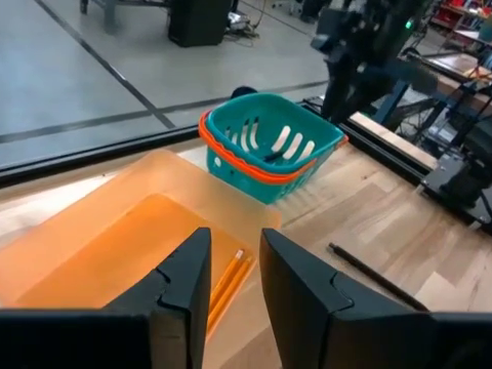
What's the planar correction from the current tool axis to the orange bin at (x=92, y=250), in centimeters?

It's 14.4 centimeters left and 14.0 centimeters down.

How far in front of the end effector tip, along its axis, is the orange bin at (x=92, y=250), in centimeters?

About 23.1 centimeters, forward only.

